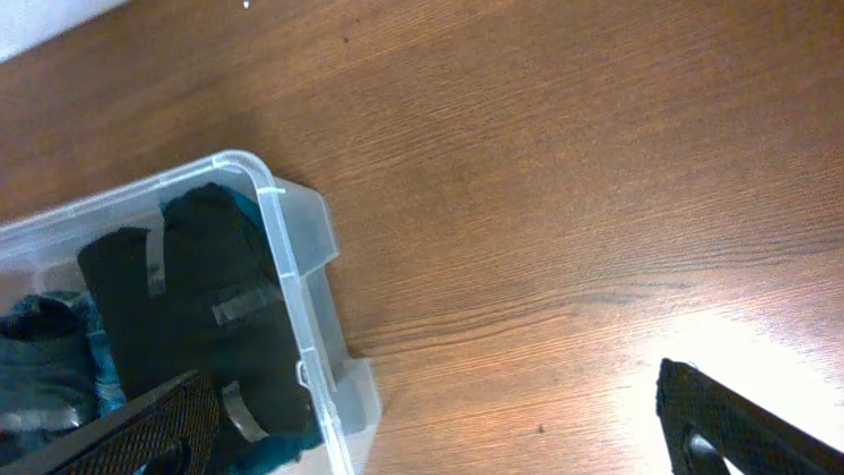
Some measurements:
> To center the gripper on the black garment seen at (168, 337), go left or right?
left
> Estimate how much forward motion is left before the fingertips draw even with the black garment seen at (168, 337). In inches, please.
6.3
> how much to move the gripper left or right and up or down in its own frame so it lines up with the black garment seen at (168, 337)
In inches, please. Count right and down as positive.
[-6.7, 4.3]
